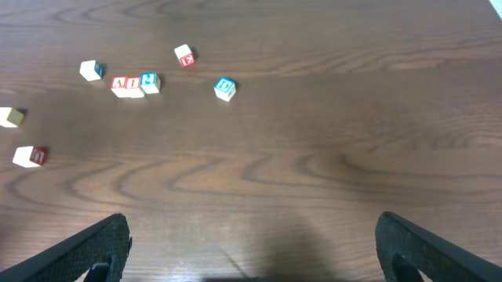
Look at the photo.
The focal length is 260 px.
(1) Is the pale cube located at (225,89) small enough across to fit a 0.03 meters opening?
Solution: no
(2) What's the z-distance of the red-faced cube located at (183,53) from the camera? Answer in meters.
Solution: 0.539 meters
